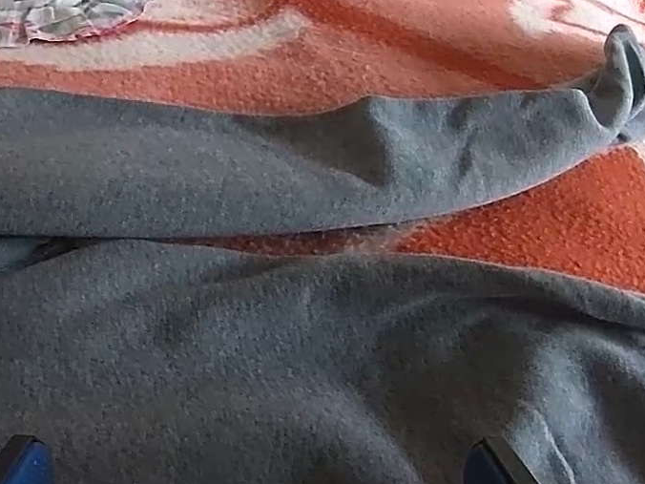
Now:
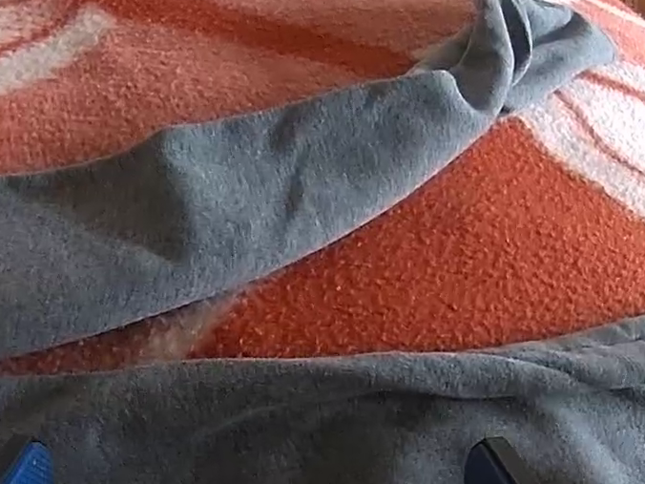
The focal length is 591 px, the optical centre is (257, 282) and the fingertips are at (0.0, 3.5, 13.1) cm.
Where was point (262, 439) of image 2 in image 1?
[434, 325]
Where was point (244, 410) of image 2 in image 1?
[428, 293]
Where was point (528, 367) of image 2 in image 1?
[637, 300]
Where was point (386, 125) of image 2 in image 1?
[536, 124]
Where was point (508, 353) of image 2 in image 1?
[621, 293]
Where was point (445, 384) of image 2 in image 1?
[577, 296]
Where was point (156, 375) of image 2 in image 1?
[363, 257]
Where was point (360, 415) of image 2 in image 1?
[509, 320]
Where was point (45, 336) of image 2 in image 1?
[273, 220]
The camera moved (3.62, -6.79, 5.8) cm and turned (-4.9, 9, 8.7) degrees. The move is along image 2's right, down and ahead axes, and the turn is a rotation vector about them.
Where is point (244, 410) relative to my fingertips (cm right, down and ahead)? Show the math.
Match in image 1: (428, 293)
Lens distortion: small
Corrected for the turn = (428, 293) rotated by (4.9, -9, -8.7) degrees = (328, 225)
Disparity in y = 225 - 410 = -185 px
Pixels from centre = 225 - 282 = -57 px
Depth = (focal length * move down - pixels from centre * move ahead) / disparity = (591 * (-6.79) - (-57) * 5.8) / (-185) = (-4012.89 - (-330.6)) / (-185) = -3682.29 / (-185) = 19.9 cm
Right of the camera = (x - centre x) * depth / focal length = (244 - 257) * 19.9 / 591 = -0.4 cm
Down from the camera = (y - centre y) * depth / focal length = (410 - 282) * 19.9 / 591 = 4.3 cm
From the fingertips = (right, down, depth) - fingertips = (-0.4, 4.3, 19.9) - (0.0, 3.5, 13.1) = (-0.4, 0.8, 6.8) cm
Between the fingers? no
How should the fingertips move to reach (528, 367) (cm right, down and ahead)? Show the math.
Match in image 1: (637, 300)
Lens distortion: too large to triangulate
Estimated depth ~ 20.1 cm
Right of the camera ~ 10.0 cm
Down from the camera ~ 3.1 cm
From the fingertips = (right, down, depth) - fingertips = (10.0, 3.1, 20.1) - (0.0, 3.5, 13.1) = (10.0, -0.4, 7.0) cm
Between the fingers? no
